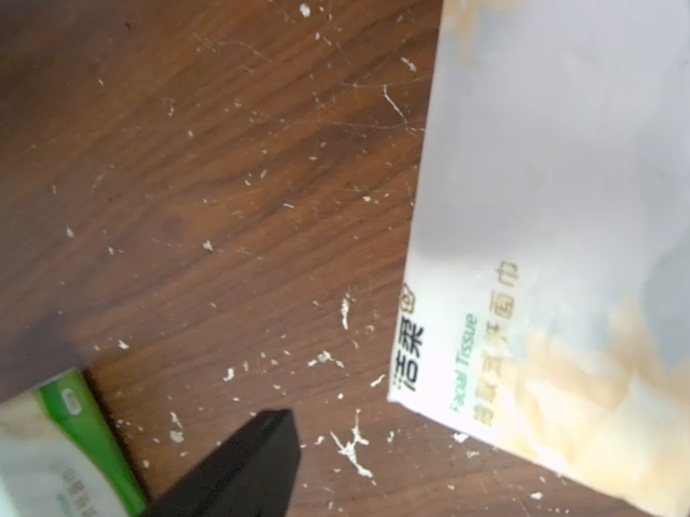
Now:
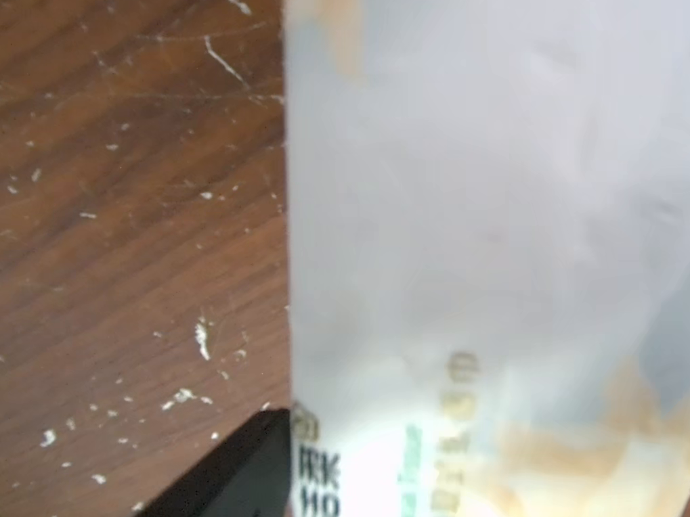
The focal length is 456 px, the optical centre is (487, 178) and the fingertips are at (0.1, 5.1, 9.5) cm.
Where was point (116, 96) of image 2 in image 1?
[322, 123]
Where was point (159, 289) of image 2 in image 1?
[323, 267]
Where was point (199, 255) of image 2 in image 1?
[354, 244]
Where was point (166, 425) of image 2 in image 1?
[308, 380]
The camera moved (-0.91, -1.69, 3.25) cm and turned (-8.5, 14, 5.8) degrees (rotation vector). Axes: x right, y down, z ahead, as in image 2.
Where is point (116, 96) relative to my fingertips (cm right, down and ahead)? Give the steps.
Match in image 1: (322, 123)
Lens distortion: small
Without the rotation = (322, 123) rotated by (8.5, -14, -5.8) degrees = (164, 66)
Shift in x = 164 - 116 = 48 px
Pixels from centre = 164 - 487 = -323 px
Depth = (focal length * move right - pixels from centre * move ahead) / shift = (456 * (-0.91) - (-323) * 3.25) / 48 = (-414.96 - (-1049.75)) / 48 = 634.79 / 48 = 13.2 cm
Right of the camera: about -10.8 cm
Down from the camera: about -2.2 cm
From the fingertips = (right, down, depth) - fingertips = (-10.8, -2.2, 13.2) - (0.1, 5.1, 9.5) = (-10.9, -7.3, 3.7) cm
Between the fingers? no
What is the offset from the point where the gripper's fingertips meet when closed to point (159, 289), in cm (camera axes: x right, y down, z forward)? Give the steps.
Match in image 1: (323, 267)
Lens distortion: small
Without the rotation = (323, 267) rotated by (8.5, -14, -5.8) degrees = (196, 229)
Shift in y = 229 - 289 = -60 px
Pixels from centre = 229 - 178 = 51 px
Depth = (focal length * move down - pixels from centre * move ahead) / shift = (456 * (-1.69) - 51 * 3.25) / (-60) = (-770.64 - 165.75) / (-60) = -936.39 / (-60) = 15.6 cm
Right of the camera: about -11.3 cm
Down from the camera: about 3.6 cm
From the fingertips = (right, down, depth) - fingertips = (-11.3, 3.6, 15.6) - (0.1, 5.1, 9.5) = (-11.4, -1.5, 6.1) cm
Between the fingers? no
